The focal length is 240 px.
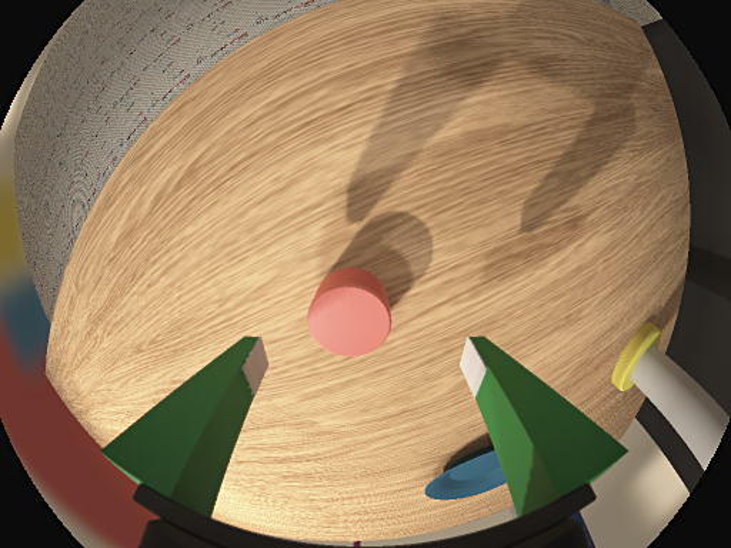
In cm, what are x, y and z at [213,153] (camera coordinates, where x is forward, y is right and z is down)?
(10.3, -8.2, -6.5)

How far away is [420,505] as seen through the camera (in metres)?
0.246

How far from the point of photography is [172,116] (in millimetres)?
93

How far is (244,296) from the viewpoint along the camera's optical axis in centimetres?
13.0

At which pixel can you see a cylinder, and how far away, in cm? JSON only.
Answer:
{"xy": [350, 313], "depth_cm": 10.5}

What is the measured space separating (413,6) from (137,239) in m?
0.228

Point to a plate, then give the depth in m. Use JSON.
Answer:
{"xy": [469, 475], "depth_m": 0.203}

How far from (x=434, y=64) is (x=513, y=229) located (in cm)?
9.8

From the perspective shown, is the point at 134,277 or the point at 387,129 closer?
the point at 387,129

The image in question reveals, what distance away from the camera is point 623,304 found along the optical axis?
13.4 centimetres

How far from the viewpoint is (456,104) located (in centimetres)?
9.6

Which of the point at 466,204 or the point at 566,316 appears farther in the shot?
the point at 566,316

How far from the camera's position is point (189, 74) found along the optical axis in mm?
648

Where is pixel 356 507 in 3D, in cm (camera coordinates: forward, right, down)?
(24.4, -1.4, 34.5)

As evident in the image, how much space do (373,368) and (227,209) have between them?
12.7cm

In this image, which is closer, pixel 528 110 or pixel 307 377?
pixel 528 110

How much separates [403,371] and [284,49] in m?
0.202

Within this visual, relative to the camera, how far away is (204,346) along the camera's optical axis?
14.4 centimetres

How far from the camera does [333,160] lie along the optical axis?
0.107 m
